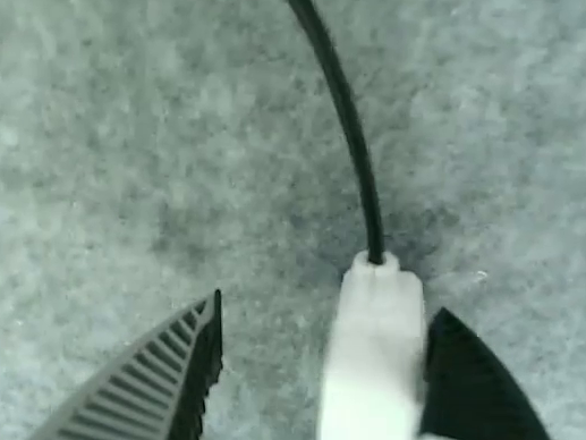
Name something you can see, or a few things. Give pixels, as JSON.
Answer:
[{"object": "black cord", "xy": [340, 104]}]

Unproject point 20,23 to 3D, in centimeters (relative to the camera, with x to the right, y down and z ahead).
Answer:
(-4.7, -3.4, 8.8)

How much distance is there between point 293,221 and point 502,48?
5.0cm

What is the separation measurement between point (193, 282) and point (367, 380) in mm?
44

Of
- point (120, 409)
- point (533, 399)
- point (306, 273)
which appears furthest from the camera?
point (533, 399)

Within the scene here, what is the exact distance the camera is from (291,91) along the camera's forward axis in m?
0.096

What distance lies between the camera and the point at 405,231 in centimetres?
11.0

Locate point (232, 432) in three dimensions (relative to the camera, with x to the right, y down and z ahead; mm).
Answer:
(-16, 55, 134)

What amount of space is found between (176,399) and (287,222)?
41 mm

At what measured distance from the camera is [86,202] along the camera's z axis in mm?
104

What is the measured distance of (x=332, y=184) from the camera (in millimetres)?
104

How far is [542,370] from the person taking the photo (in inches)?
5.12

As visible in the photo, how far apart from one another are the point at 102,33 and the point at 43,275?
0.054 m

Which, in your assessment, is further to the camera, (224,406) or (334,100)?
(224,406)

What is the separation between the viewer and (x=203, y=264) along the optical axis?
0.365 feet

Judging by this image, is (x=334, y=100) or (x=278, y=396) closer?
(x=334, y=100)

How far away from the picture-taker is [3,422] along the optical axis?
5.09 inches

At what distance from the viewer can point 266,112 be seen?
9.7cm
